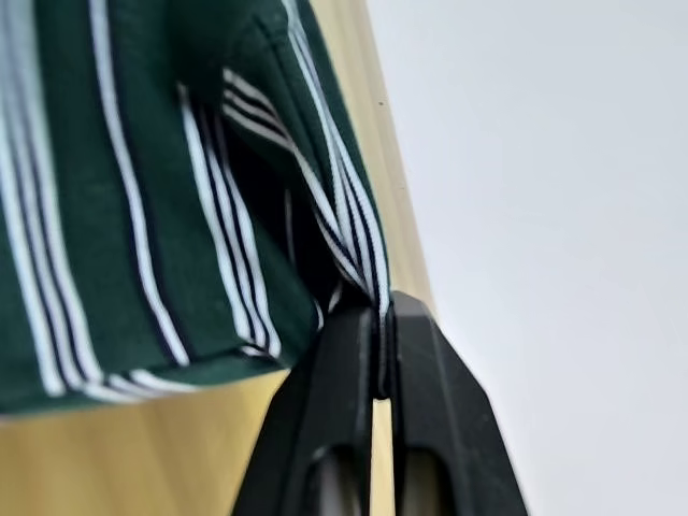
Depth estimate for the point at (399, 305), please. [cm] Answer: 7.7 centimeters, roughly.
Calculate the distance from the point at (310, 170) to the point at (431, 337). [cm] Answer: It comes to 4.8 centimeters.
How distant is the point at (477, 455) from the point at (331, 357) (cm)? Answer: Roughly 3.0 centimeters in a straight line.
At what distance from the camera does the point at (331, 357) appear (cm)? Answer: I'd say 6.6 centimeters.
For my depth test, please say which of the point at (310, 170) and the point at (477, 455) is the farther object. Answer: The point at (310, 170) is more distant.
